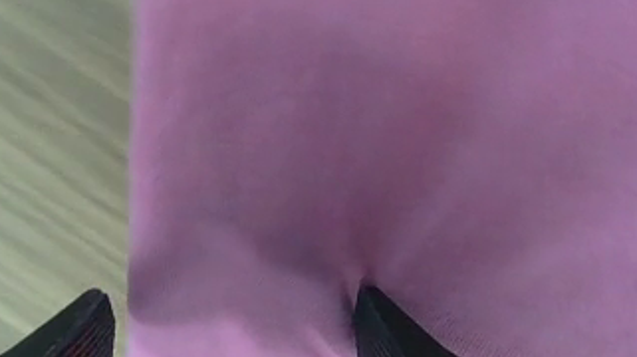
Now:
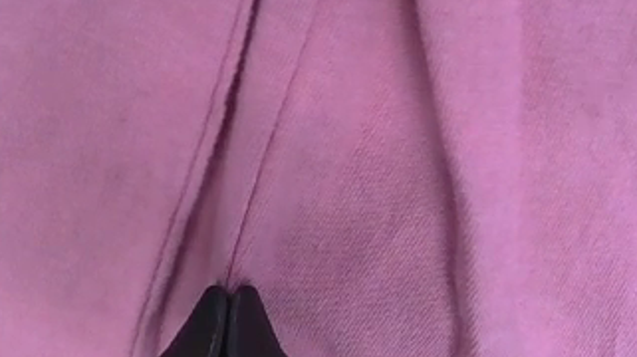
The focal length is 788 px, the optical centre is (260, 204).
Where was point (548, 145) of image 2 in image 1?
out of view
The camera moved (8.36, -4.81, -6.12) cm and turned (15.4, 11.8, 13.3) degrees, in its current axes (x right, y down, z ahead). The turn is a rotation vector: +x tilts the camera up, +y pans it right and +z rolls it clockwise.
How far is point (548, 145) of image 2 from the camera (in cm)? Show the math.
In image 1: out of view, so can't triangulate
Depth by eye ≈ 14.5 cm
